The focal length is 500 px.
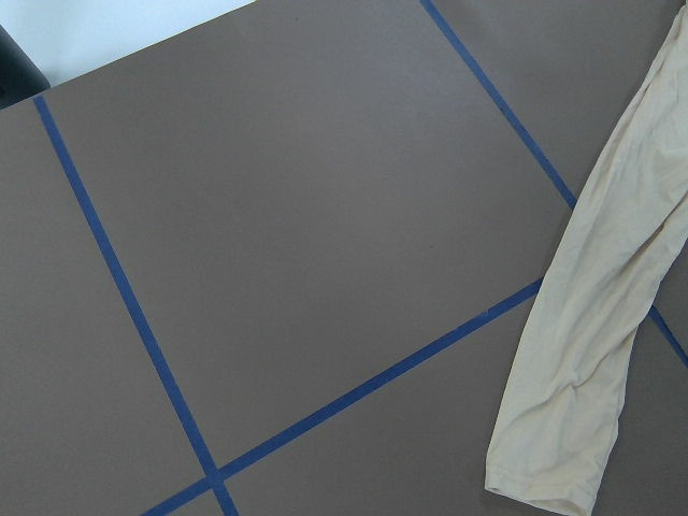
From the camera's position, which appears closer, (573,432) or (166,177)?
(573,432)

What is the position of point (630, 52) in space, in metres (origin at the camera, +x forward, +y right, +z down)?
(0.449, 0.258, -0.189)

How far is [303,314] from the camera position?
42.2cm

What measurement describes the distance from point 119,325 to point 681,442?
0.459 meters

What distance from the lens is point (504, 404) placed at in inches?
15.48

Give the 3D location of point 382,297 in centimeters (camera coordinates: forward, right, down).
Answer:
(41.9, 3.2, 3.1)

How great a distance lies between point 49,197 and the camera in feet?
1.522

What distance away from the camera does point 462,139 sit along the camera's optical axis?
0.444 metres

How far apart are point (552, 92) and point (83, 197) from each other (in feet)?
1.429

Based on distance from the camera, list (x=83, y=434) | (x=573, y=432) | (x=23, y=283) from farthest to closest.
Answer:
1. (x=23, y=283)
2. (x=83, y=434)
3. (x=573, y=432)

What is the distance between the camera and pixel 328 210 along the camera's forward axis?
440 millimetres

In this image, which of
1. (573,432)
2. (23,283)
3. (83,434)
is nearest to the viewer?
(573,432)

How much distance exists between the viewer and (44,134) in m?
0.479

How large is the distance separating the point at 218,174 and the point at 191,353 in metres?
0.161

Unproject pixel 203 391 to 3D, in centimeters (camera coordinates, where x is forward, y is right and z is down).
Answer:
(41.4, -11.7, 10.8)

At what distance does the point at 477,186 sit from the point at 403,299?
118 mm

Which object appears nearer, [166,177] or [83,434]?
[83,434]

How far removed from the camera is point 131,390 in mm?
419

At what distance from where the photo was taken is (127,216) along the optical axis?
454 mm

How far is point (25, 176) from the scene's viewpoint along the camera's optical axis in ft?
1.544

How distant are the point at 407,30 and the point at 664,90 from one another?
235 mm

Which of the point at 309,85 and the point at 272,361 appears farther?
the point at 309,85

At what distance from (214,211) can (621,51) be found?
0.395 metres
